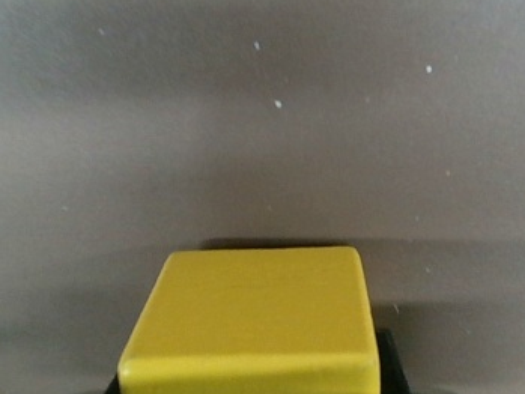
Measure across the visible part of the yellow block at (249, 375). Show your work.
Physical size ≈ 5.2 cm
Opposite edges: (119, 375), (379, 375)
Apparent size = 379 - 119 = 260 px
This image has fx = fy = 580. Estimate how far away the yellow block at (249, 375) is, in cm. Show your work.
Depth = focal length · physical size / apparent size = 580 · 5.2 / 260 = 11.6 cm
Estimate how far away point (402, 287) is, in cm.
16.5
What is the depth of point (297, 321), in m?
0.13
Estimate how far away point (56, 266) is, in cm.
17.1
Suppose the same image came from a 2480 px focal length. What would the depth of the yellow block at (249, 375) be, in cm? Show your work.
Depth = focal length · physical size / apparent size = 2480 · 5.2 / 260 = 49.6 cm
